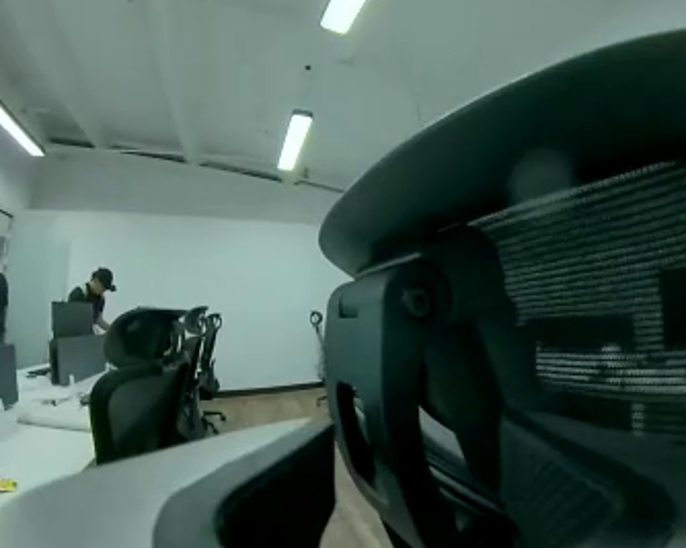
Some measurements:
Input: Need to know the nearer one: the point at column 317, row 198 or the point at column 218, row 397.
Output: the point at column 218, row 397
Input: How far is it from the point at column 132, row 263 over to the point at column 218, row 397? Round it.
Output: ~7 ft
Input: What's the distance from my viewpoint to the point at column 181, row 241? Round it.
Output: ~14 ft
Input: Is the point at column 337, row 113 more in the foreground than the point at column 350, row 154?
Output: yes
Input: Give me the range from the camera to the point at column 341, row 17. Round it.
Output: ~5 ft
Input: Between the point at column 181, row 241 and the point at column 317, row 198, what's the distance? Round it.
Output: ~7 ft
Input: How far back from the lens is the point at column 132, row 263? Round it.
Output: ~13 ft
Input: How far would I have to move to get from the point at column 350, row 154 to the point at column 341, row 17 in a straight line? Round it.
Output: ~9 ft
